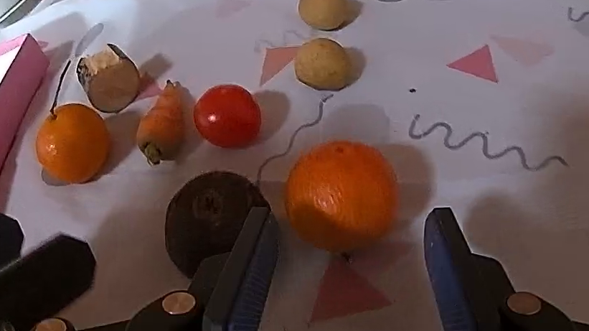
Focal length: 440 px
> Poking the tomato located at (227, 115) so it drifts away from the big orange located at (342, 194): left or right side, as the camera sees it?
right
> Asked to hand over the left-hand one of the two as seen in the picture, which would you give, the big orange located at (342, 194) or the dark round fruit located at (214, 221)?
the dark round fruit
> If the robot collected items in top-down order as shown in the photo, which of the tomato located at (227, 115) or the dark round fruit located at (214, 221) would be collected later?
the dark round fruit
